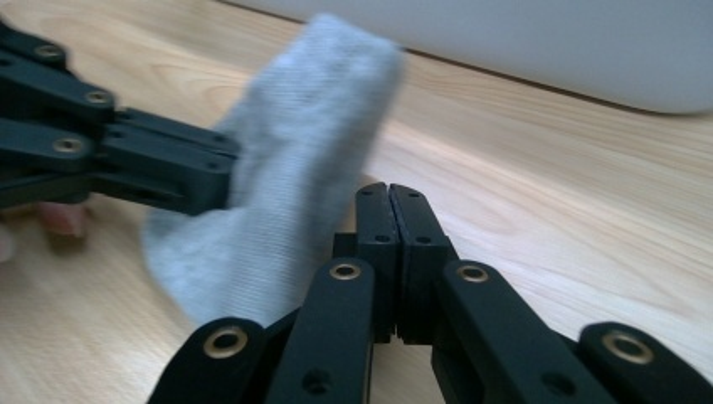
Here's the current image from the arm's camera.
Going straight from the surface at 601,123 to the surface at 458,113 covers 5 centimeters.
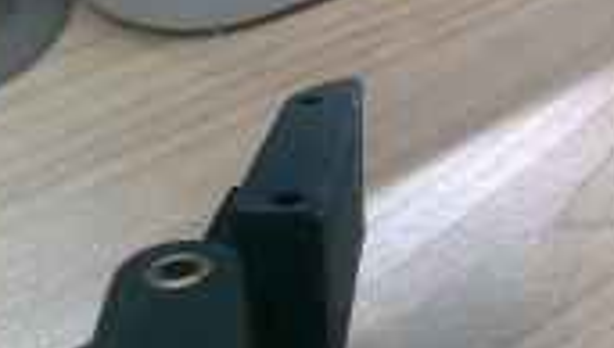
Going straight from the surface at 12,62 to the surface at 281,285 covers 10 centimeters.
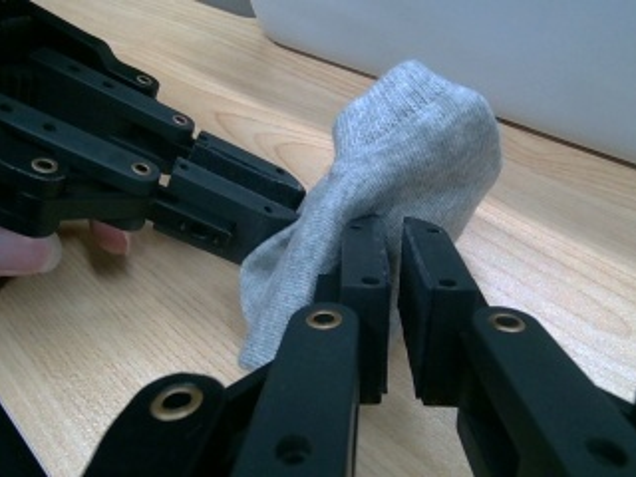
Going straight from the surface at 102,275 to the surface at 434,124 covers 14 centimeters.
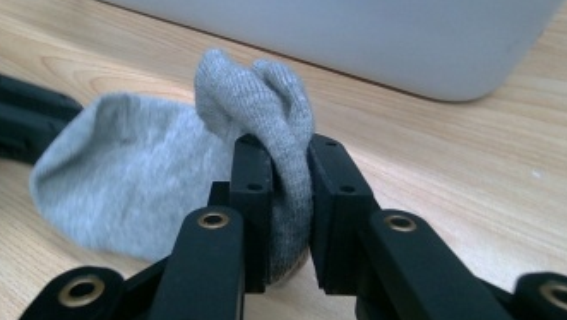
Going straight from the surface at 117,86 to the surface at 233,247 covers 18 centimeters.
